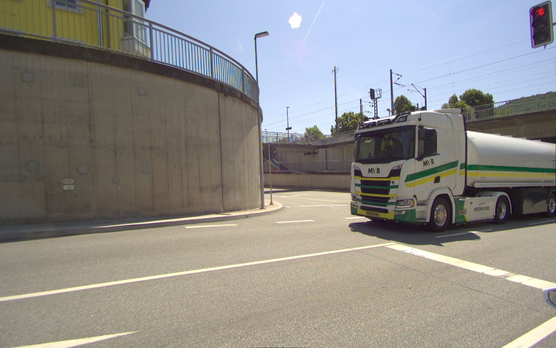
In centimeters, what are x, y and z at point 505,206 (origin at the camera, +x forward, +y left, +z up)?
(1069, -846, -111)

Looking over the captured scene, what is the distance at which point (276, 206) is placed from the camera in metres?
15.6

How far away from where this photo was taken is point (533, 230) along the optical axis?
8.79 m

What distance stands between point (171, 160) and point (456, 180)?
9.00 metres

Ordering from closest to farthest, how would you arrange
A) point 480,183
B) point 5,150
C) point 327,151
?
point 5,150
point 480,183
point 327,151

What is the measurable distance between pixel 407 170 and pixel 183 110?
24.5ft

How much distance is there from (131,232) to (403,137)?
9.57m

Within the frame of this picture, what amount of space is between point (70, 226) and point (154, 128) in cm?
345

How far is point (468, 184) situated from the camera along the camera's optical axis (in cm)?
906

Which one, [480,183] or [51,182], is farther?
[480,183]

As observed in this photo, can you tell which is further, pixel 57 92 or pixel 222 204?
pixel 222 204

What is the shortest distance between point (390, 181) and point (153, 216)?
7422 millimetres

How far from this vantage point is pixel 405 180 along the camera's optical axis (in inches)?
330

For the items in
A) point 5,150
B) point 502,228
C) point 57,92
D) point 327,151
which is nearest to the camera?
point 5,150

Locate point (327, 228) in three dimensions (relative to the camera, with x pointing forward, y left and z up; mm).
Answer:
(8698, -1452, -1523)

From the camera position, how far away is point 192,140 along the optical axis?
394 inches

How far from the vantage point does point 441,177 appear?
836 cm

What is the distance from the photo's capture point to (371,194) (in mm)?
9633

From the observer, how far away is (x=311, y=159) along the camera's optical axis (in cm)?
3989

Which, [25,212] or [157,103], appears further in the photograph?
[157,103]

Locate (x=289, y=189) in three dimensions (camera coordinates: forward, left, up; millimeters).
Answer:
(38660, -1225, -1693)

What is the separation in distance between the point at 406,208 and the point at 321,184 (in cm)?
2764

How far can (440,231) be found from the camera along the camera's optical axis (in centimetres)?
827
